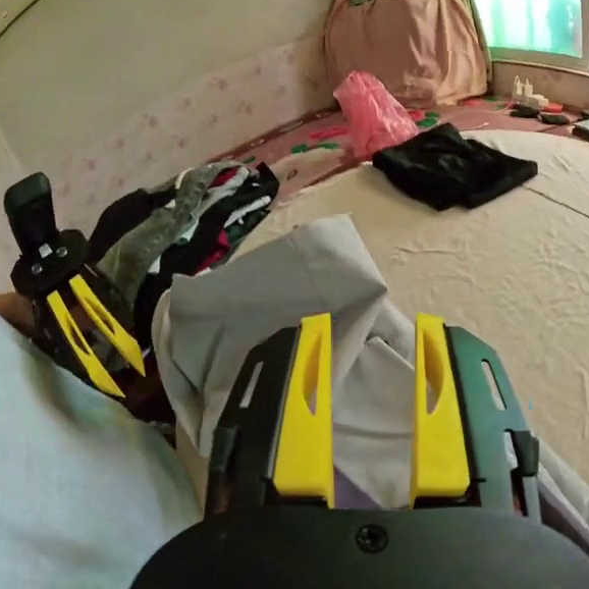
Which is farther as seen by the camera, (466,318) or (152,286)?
(152,286)

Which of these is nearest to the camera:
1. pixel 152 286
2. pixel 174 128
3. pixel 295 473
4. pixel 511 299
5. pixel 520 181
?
pixel 295 473

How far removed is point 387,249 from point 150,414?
65.3 cm

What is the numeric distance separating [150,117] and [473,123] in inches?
87.43

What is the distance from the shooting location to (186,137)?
2.097m

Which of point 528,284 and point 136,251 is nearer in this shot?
point 528,284

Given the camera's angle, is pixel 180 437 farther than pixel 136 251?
No

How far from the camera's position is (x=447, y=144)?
582 millimetres

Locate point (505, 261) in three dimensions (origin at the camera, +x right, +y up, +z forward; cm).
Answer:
(32.3, 5.9, 35.7)

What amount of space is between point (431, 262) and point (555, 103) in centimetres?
157.2

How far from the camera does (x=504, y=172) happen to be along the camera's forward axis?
0.454 m

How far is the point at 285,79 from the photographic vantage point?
6.451ft

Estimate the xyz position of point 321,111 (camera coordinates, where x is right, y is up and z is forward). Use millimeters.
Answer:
(146, 1516, 2116)

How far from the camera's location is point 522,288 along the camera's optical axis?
31.5cm

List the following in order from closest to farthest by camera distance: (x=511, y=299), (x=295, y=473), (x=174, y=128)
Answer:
(x=295, y=473) → (x=511, y=299) → (x=174, y=128)

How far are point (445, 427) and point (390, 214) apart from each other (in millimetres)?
548

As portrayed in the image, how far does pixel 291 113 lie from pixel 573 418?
2.570 m

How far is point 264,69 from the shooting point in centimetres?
189.4

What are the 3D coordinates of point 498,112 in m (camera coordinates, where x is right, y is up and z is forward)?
(0.933, 0.945, 0.999)

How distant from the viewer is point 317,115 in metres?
2.028

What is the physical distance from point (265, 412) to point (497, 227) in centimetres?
51.6

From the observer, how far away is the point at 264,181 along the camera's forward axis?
0.964 m

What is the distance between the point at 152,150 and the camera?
207.6cm
